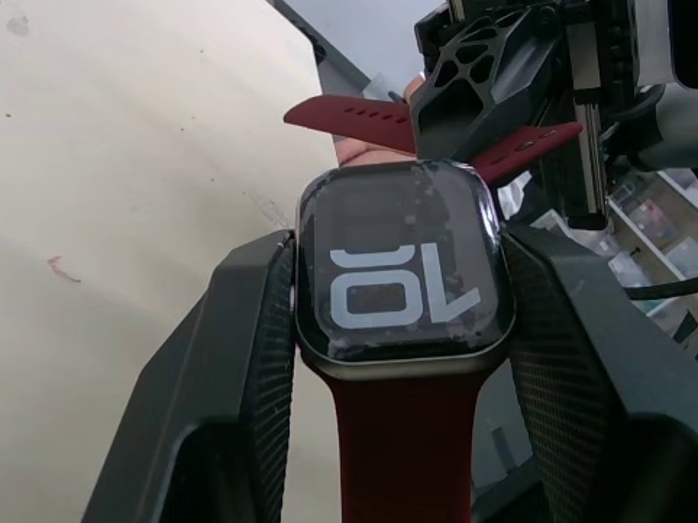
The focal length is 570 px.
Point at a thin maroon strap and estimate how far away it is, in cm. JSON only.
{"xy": [406, 429], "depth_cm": 8.6}
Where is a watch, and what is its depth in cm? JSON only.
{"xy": [403, 284], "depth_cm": 8.5}
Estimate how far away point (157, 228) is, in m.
0.210
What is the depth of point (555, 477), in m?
0.073
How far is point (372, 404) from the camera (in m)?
0.085
